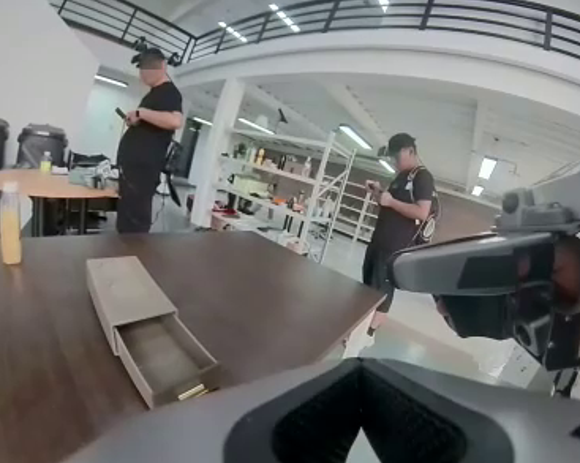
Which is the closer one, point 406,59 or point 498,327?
point 498,327

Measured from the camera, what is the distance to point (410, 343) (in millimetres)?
2396

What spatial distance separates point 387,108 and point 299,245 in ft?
8.59

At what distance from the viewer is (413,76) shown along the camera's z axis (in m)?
1.75

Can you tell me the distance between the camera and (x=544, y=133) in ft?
5.69

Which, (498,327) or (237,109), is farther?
(237,109)

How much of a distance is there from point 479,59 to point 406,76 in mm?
675

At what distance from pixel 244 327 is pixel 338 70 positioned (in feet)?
8.55

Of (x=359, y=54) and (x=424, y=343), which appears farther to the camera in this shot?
(x=424, y=343)

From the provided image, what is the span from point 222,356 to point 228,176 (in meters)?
3.54

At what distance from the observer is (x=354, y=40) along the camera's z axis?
2.02 m

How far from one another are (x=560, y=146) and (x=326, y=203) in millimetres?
3253

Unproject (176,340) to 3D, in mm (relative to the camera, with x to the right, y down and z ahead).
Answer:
(-223, 201, 432)

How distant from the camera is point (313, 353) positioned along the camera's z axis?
1.596 feet

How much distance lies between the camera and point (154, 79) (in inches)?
60.72

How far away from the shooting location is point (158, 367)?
1.186 feet

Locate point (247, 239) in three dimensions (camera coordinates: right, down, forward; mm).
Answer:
(-204, 37, 1164)

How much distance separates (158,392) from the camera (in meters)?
0.31

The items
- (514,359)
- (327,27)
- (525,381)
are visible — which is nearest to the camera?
(525,381)

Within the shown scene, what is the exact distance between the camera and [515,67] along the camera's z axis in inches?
46.43

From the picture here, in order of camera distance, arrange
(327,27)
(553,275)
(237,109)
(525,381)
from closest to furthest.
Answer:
(553,275), (525,381), (327,27), (237,109)

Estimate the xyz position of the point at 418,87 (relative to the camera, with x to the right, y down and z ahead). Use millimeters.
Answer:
(1163, -1434, 1894)

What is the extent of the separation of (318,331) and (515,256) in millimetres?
530
